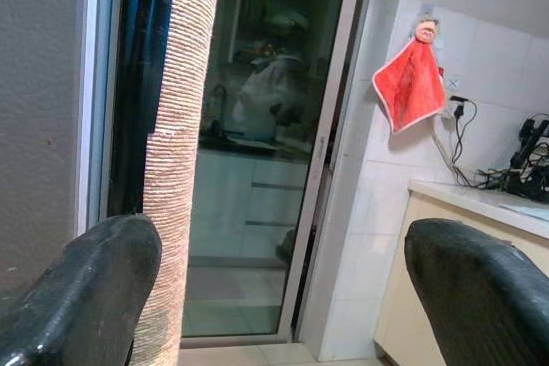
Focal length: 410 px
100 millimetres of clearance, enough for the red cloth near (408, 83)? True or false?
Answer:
False
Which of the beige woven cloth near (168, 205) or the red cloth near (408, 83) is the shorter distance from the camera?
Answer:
Comparing the beige woven cloth near (168, 205) with the red cloth near (408, 83), the nearer to the camera is the beige woven cloth.
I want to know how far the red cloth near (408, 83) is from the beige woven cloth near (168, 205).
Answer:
The 3D distance between the red cloth near (408, 83) and the beige woven cloth near (168, 205) comes to 119.2 centimetres.
